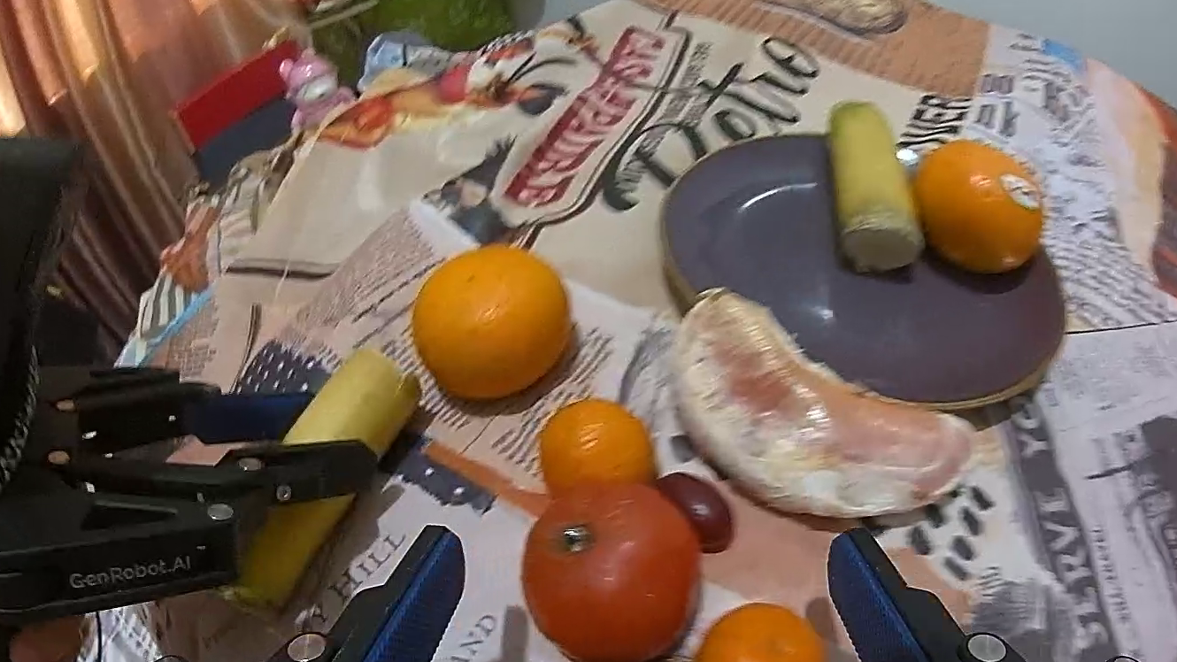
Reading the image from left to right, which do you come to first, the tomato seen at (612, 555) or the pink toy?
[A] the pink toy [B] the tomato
[A] the pink toy
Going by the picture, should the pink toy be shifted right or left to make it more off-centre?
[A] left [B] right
[A] left
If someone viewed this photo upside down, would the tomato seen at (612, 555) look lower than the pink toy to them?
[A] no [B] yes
[A] no
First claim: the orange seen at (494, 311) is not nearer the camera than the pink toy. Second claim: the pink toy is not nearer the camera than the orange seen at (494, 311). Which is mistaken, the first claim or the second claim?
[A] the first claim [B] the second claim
[A] the first claim
